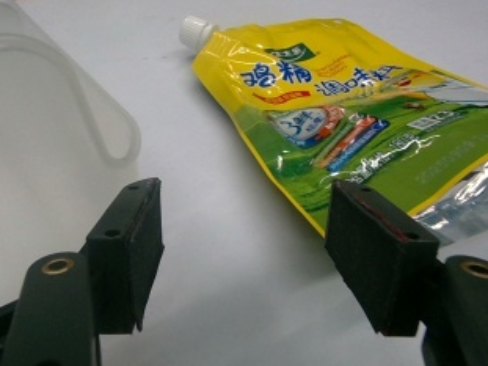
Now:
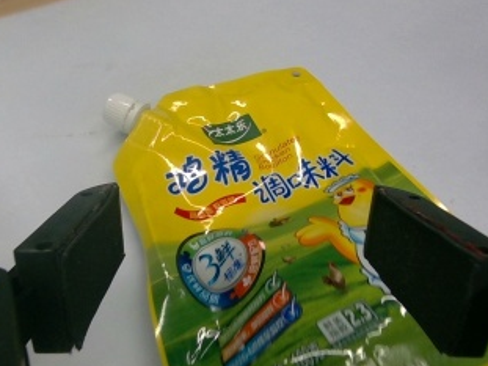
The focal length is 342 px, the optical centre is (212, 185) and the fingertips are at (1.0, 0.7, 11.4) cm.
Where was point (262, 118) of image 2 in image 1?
[315, 45]
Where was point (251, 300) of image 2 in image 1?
[338, 132]
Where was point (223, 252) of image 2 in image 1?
[301, 117]
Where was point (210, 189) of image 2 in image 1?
[279, 85]
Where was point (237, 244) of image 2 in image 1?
[314, 109]
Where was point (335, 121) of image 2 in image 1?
[378, 49]
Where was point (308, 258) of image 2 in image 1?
[383, 103]
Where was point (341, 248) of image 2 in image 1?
[412, 95]
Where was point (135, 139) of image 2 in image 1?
[210, 49]
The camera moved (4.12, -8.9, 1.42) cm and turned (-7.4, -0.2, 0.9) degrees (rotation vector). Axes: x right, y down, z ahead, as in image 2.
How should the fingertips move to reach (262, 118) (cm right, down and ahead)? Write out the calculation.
In image 1: (315, 45)
Lens distortion: small
Corrected for the turn = (315, 45) rotated by (7.4, 0.2, -0.9) degrees = (320, -12)
Shift in y = -12 − 118 = -130 px
Pixels from centre = -12 − 185 = -197 px
Depth = (focal length × move down − pixels from centre × move ahead) / shift = (342 × (-8.9) − (-197) × 1.42) / (-130) = (-3043.8 − (-279.74)) / (-130) = -2764.06 / (-130) = 21.3 cm
Right of the camera = (x − centre x) × depth / focal length = (262 − 212) × 21.3 / 342 = 3.1 cm
Down from the camera = (y − centre y) × depth / focal length = (118 − 185) × 21.3 / 342 = -4.2 cm
From the fingertips = (right, down, depth) − fingertips = (3.1, -4.2, 21.3) − (1.0, 0.7, 11.4) = (2.1, -4.9, 9.9) cm
Between the fingers? no
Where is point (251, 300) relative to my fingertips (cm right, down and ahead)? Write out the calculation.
In image 1: (338, 132)
Lens distortion: small
Corrected for the turn = (338, 132) rotated by (7.4, 0.2, -0.9) degrees = (342, 83)
Shift in y = 83 − 300 = -217 px
Pixels from centre = 83 − 185 = -102 px
Depth = (focal length × move down − pixels from centre × move ahead) / shift = (342 × (-8.9) − (-102) × 1.42) / (-217) = (-3043.8 − (-144.84)) / (-217) = -2898.96 / (-217) = 13.4 cm
Right of the camera = (x − centre x) × depth / focal length = (251 − 212) × 13.4 / 342 = 1.5 cm
Down from the camera = (y − centre y) × depth / focal length = (300 − 185) × 13.4 / 342 = 4.5 cm
From the fingertips = (right, down, depth) − fingertips = (1.5, 4.5, 13.4) − (1.0, 0.7, 11.4) = (0.5, 3.8, 2.0) cm
Between the fingers? no
